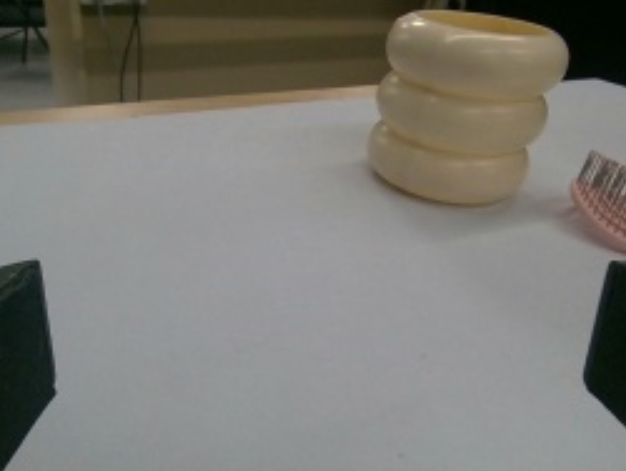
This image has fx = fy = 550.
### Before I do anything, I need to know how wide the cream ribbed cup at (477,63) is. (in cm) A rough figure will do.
10 cm.

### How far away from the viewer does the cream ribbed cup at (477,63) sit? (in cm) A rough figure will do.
29 cm.

